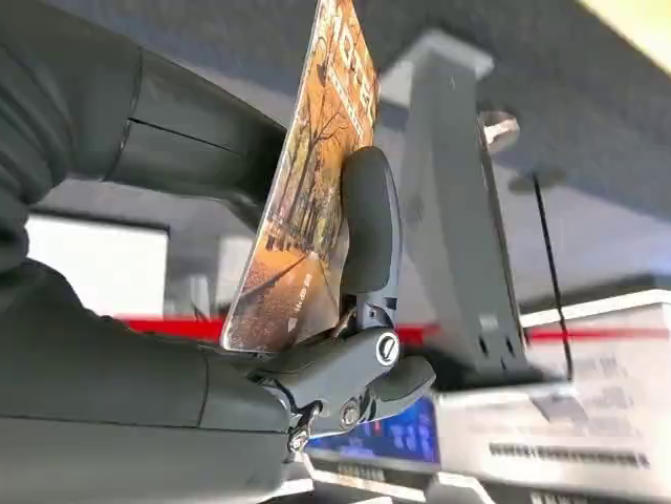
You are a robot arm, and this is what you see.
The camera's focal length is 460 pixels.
The spot at pixel (x=182, y=227) is further than the spot at pixel (x=517, y=117) by how much? 91 centimetres.
camera-to-spot at pixel (x=382, y=475) minus camera-to-spot at pixel (x=649, y=457)? 287 centimetres.
Estimate the extra distance from the camera to the spot at pixel (x=606, y=377) compared with the spot at pixel (x=79, y=190). 214 centimetres.
What depth would a depth sensor at the camera report for the spot at pixel (x=441, y=279)? 118 centimetres.
The spot at pixel (x=79, y=190) from the spot at pixel (x=382, y=475), distance? 619 centimetres.
how far is the spot at pixel (x=649, y=457) from the spot at pixel (x=441, y=279) in real life 409 centimetres.
